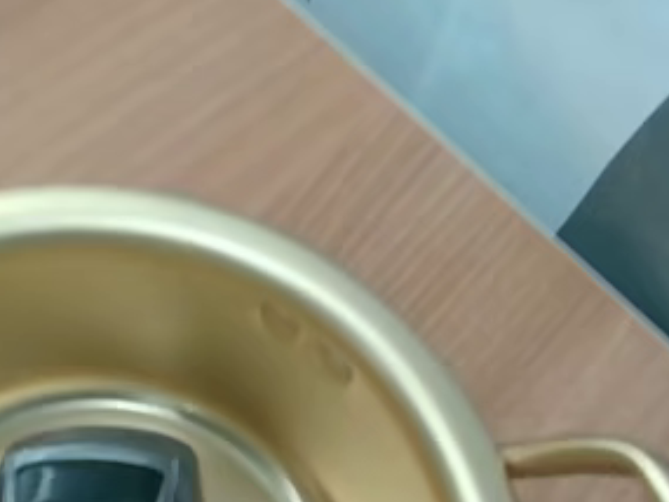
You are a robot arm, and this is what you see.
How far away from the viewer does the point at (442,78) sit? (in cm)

33.5 cm

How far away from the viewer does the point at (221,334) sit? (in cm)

20.4 cm

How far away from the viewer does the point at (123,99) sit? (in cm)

28.4 cm

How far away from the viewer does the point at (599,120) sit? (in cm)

27.5 cm

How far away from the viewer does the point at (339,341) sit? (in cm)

18.7 cm

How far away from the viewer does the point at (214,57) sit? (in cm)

29.9 cm

